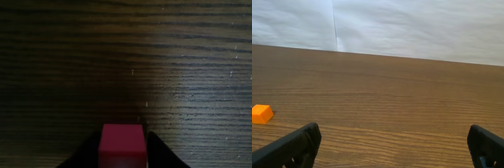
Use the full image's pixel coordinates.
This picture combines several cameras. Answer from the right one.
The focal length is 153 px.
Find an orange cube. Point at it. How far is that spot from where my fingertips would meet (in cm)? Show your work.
Where the fingertips would meet: pixel (394, 132), depth ≈ 9.9 cm
Orange cube: pixel (259, 114), depth ≈ 28.5 cm
Forward = object depth − fingertip depth = 28.5 − 9.9 = 18.6 cm
Right of the fingertips ≈ -25.2 cm
Down from the fingertips ≈ 2.4 cm
Distance = √(forward² + right² + down²) = √(18.6² + (-25.2)² + 2.4²) = 31.4 cm
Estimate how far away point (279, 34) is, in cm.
60.1
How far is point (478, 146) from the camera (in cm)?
8.7
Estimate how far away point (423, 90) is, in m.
0.449
